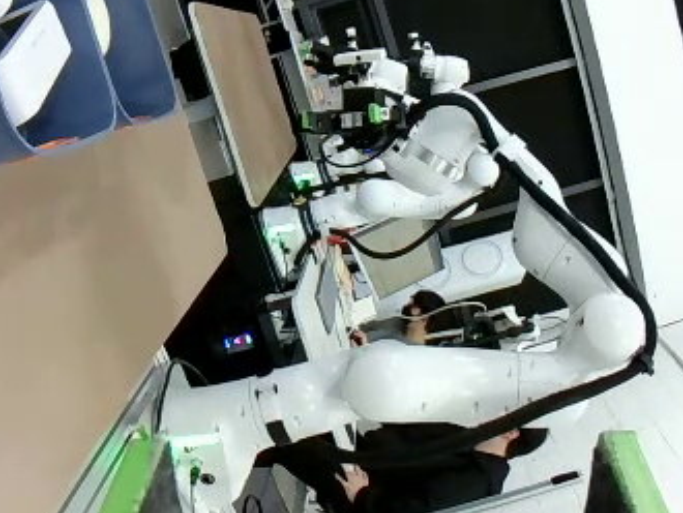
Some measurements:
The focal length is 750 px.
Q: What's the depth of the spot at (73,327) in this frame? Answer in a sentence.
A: The camera is separated from the spot at (73,327) by 0.62 meters.
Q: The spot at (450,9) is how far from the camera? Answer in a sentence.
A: The distance between the lens and the spot at (450,9) is 3.58 meters.
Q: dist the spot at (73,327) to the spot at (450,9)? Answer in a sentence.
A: In the real scene, the spot at (73,327) and the spot at (450,9) are separated by 3.32 meters, point to point.
